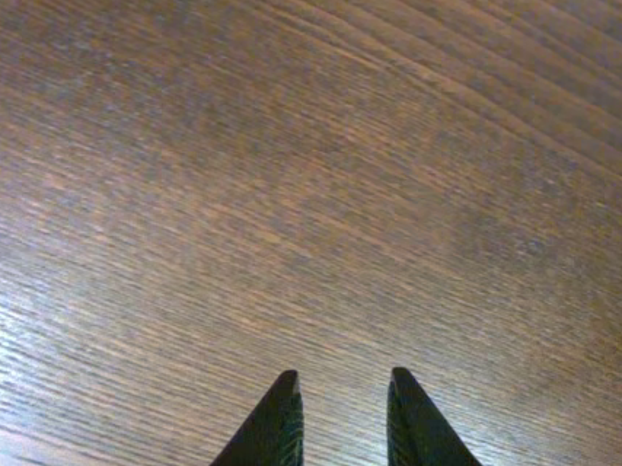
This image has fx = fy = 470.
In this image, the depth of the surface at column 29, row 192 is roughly 5.5 inches.
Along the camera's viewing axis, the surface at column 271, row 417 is 2.9 inches out.
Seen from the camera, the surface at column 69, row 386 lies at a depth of 5.9 inches.
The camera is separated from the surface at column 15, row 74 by 5.3 inches.
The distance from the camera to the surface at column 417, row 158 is 5.3 inches.
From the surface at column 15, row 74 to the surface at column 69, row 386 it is 3.6 inches.
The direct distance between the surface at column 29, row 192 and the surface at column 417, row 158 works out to 4.4 inches.
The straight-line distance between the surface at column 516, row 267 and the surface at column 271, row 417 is 3.8 inches.
